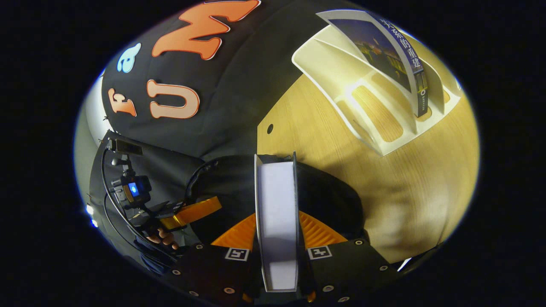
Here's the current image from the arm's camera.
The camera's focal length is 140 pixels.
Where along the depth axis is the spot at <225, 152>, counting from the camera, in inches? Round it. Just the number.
41
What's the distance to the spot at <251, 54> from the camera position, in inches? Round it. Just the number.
15
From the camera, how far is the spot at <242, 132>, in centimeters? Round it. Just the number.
89
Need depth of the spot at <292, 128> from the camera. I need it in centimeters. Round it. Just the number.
49
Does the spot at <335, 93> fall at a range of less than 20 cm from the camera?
No
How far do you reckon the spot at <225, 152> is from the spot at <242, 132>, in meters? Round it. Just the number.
0.28
